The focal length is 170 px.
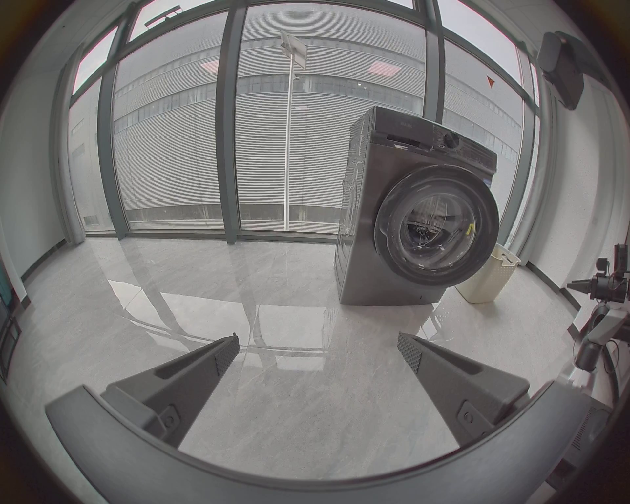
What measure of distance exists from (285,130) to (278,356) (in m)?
1.323

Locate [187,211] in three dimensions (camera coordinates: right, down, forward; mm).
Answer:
(-1129, -347, 1268)

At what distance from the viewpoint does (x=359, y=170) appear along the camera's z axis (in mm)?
561

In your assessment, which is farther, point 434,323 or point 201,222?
point 201,222

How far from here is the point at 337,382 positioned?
1.643ft

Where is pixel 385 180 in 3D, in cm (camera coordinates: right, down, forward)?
(23.2, -23.2, 51.6)

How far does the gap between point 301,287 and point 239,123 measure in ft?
3.972

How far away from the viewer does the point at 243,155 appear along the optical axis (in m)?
1.103

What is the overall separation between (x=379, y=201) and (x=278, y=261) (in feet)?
2.552

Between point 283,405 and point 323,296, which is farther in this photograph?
point 323,296

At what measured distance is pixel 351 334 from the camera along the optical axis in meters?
0.681

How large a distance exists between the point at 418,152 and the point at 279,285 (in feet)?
2.875

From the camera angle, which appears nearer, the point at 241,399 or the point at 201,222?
the point at 241,399

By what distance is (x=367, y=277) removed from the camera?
2.358 feet

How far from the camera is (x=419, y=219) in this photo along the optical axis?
0.598 meters

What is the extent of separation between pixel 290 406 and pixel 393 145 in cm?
88.8

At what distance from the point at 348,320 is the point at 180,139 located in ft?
5.588

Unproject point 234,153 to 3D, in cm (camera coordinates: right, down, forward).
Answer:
(-59.4, -72.3, 108.1)

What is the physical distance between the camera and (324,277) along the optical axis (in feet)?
3.326

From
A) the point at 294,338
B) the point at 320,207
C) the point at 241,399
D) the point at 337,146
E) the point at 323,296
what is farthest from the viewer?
the point at 320,207

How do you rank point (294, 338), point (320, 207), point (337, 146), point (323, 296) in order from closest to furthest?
point (294, 338) → point (323, 296) → point (337, 146) → point (320, 207)

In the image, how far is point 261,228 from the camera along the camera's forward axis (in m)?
1.409

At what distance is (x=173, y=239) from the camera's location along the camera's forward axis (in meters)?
1.293
